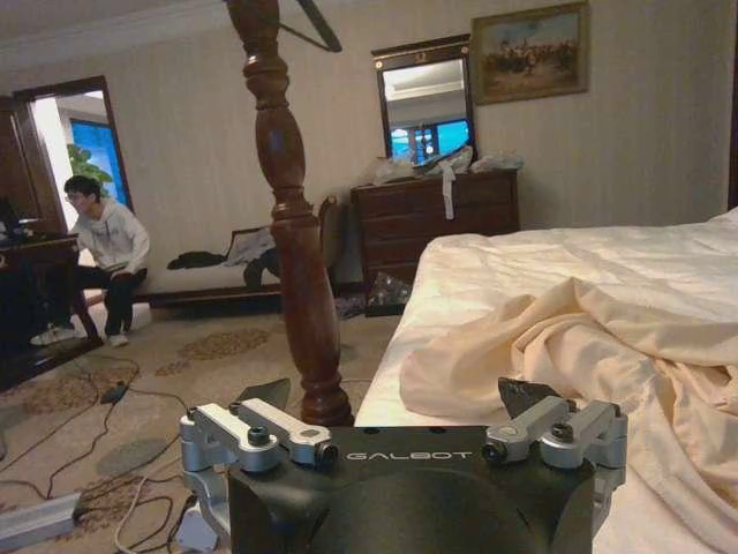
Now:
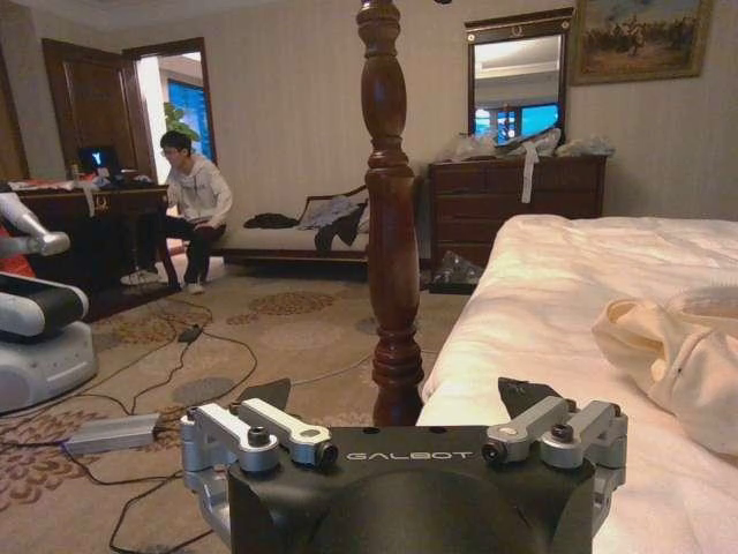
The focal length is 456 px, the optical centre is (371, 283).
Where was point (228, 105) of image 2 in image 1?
[139, 144]
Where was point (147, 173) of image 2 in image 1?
[53, 221]
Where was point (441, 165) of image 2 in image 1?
[363, 189]
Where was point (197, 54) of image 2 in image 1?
[99, 93]
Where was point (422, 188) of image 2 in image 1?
[347, 214]
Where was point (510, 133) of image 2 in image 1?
[428, 150]
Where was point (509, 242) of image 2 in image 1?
[431, 269]
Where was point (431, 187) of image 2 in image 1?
[356, 212]
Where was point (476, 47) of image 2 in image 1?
[385, 74]
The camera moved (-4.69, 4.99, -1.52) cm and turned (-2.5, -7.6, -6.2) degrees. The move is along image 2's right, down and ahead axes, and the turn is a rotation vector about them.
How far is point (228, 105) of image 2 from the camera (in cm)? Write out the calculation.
Match in image 1: (139, 144)
Lens distortion: small
Without the rotation = (139, 144) rotated by (2.5, 7.6, 6.2) degrees = (224, 110)
Parallax in y = 110 - 105 = 5 px, too small to triangulate
Depth ≈ 426.3 cm
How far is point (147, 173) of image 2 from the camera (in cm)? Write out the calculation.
Match in image 1: (53, 221)
Lens distortion: small
Without the rotation = (53, 221) rotated by (2.5, 7.6, 6.2) degrees = (142, 178)
Parallax in x = 142 - 147 = -5 px, too small to triangulate
Depth ≈ 471.4 cm
